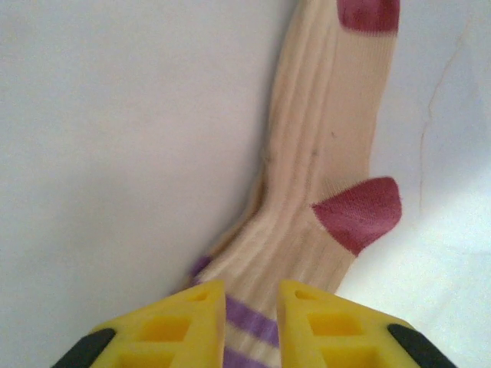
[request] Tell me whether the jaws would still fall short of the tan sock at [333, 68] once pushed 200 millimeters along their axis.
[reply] No
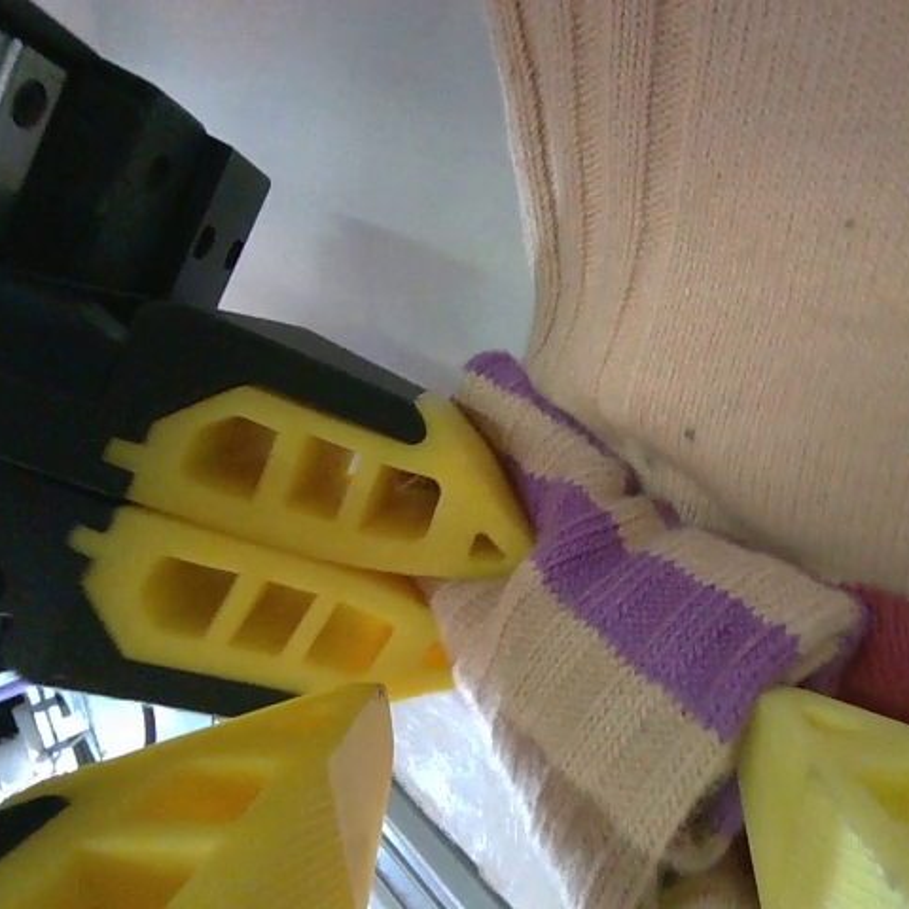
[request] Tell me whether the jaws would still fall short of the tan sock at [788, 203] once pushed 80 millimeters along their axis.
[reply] No
